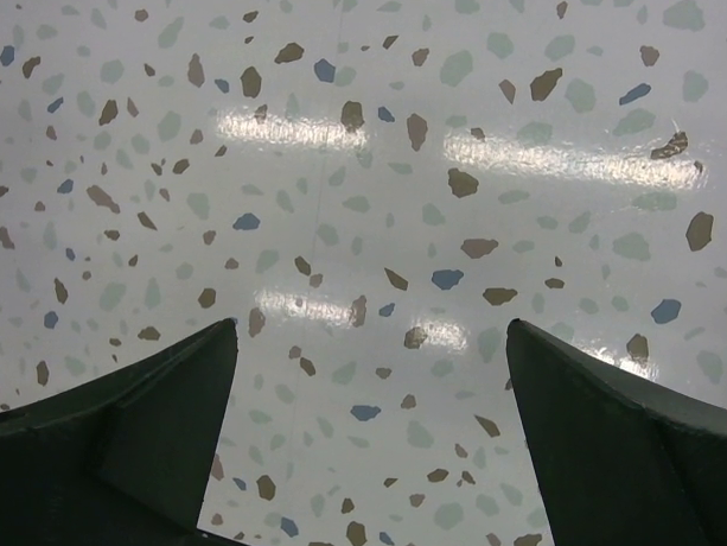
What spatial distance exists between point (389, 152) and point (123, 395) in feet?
0.73

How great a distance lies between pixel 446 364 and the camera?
28.6cm

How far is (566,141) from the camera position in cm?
25.3

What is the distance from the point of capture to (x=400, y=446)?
0.983 ft

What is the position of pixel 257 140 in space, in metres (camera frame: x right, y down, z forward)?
(-0.067, -0.085, 0.300)

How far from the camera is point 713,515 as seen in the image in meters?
0.06

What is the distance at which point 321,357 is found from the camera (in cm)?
30.7

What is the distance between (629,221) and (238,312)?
0.25 m

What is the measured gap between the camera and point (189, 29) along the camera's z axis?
304 mm

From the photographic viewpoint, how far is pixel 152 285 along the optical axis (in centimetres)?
33.4

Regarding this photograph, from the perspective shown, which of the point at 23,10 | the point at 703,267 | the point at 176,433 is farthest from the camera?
the point at 23,10

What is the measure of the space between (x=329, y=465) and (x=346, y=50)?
0.27m

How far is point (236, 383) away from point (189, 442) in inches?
8.73

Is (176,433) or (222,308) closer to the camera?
(176,433)

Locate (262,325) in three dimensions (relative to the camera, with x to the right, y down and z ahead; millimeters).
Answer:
(-68, 35, 315)

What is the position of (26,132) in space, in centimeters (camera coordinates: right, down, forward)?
(-24.9, -10.4, 34.7)

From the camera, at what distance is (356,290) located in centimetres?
29.5

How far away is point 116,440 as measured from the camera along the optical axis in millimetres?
82

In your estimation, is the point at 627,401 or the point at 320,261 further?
the point at 320,261

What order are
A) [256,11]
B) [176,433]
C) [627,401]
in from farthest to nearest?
[256,11]
[176,433]
[627,401]

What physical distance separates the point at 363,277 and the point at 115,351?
0.20 m

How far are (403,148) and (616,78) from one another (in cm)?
11.9

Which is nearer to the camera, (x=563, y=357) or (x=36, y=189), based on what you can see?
(x=563, y=357)
